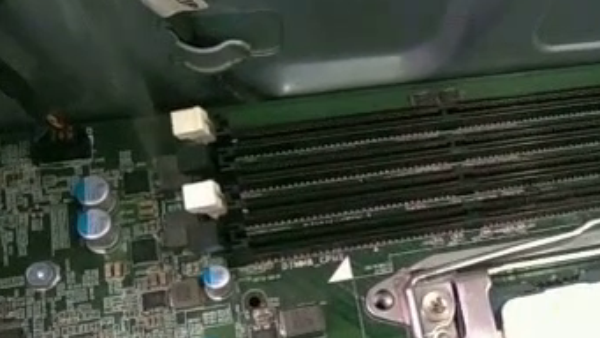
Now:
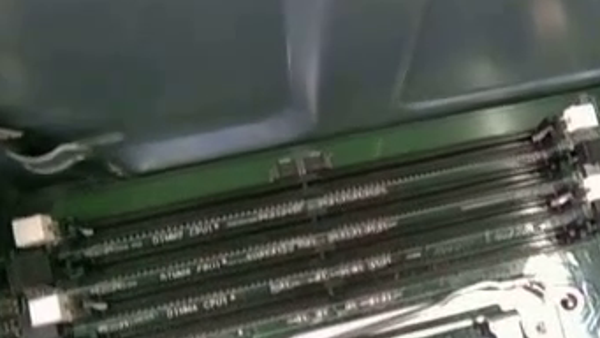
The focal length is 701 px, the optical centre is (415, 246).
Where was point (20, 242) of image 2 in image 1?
[177, 131]
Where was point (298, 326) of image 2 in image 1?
[433, 248]
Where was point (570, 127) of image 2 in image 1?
out of view
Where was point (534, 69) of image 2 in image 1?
out of view
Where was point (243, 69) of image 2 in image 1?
out of view
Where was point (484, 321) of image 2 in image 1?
out of view
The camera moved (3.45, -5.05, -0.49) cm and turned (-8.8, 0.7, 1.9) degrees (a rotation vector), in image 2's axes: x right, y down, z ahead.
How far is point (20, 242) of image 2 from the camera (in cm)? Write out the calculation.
Match in image 1: (177, 131)
Lens distortion: small
Without the rotation = (177, 131) rotated by (8.8, -0.7, -1.9) degrees = (153, 25)
Disparity in y = 25 - 242 = -217 px
Pixels from centre = 25 - 246 = -221 px
Depth = (focal length * move down - pixels from centre * move ahead) / disparity = (701 * (-5.05) - (-221) * (-0.49)) / (-217) = (-3540.05 - 108.29) / (-217) = -3648.34 / (-217) = 16.8 cm
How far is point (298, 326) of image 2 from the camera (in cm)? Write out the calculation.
Match in image 1: (433, 248)
Lens distortion: small
Without the rotation = (433, 248) rotated by (8.8, -0.7, -1.9) degrees = (423, 139)
Disparity in y = 139 - 326 = -187 px
Pixels from centre = 139 - 246 = -107 px
Depth = (focal length * move down - pixels from centre * move ahead) / disparity = (701 * (-5.05) - (-107) * (-0.49)) / (-187) = (-3540.05 - 52.43) / (-187) = -3592.48 / (-187) = 19.2 cm
